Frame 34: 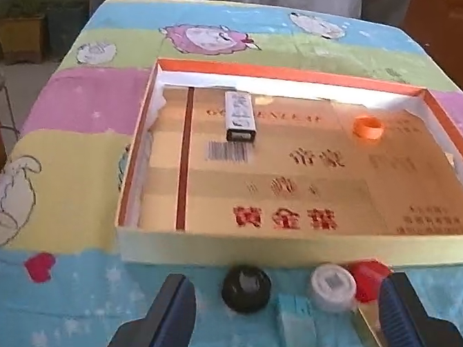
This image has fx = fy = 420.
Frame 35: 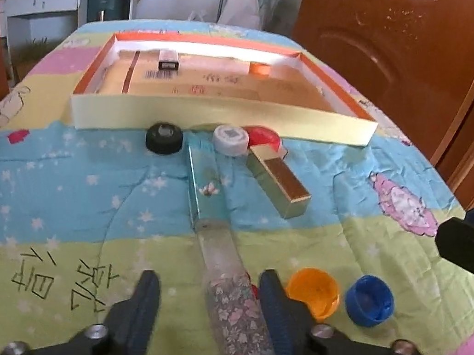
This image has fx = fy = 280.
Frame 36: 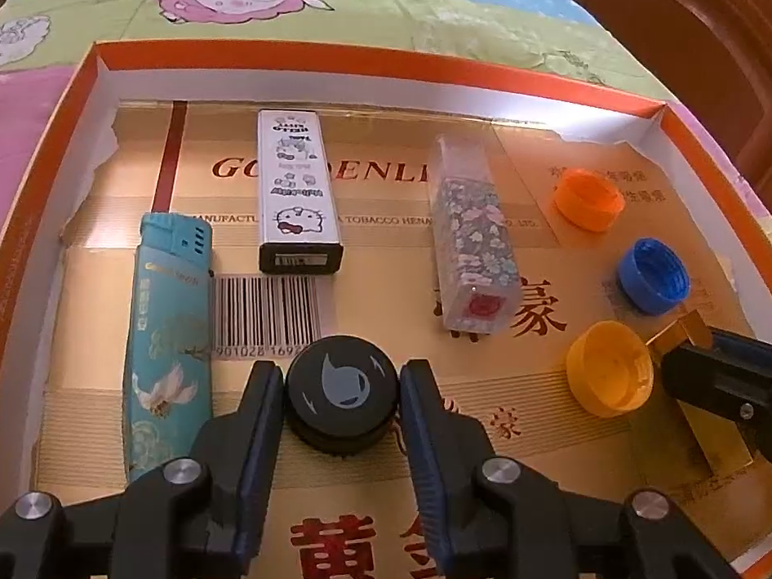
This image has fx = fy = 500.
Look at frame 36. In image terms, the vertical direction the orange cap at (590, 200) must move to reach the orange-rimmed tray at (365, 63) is up.
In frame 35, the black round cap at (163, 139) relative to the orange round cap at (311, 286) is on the left.
